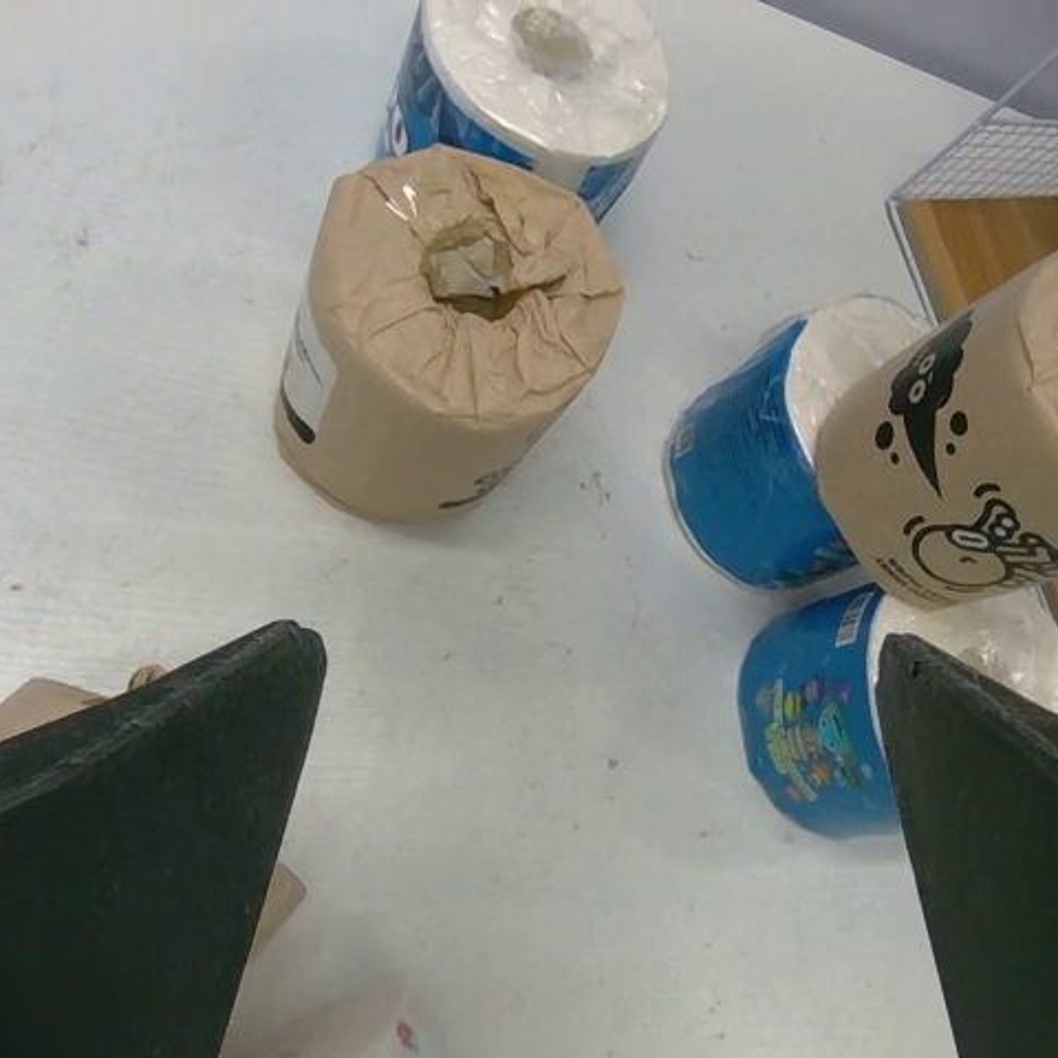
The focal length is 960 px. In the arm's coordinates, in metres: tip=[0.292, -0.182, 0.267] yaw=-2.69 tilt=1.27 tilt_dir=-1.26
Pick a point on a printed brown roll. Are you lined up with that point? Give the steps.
Printed brown roll: pixel (459, 320)
Spot straight below the gripper: (334, 792)
Offset right in the image ≈ 0.006 m
Offset up in the image ≈ 0.143 m
Image right, in the arm's axes = (cos(yaw), sin(yaw)) = (cos(-2.69), sin(-2.69)) = (-0.900, -0.436)
Image up, in the arm's axes = (-sin(yaw), cos(yaw)) = (0.436, -0.900)
Move = offset right × image right + offset up × image up = 0.006 × (-0.900, -0.436) + 0.143 × (0.436, -0.900) = (0.057, -0.131) m
New position = tip + move = (0.292, -0.182) + (0.057, -0.131) = (0.349, -0.313) m
Distance to move = √(0.057² + (-0.131)²) = 0.143 m
Lined up (within 0.02 m)? 0.143 ≥ 0.02, so no
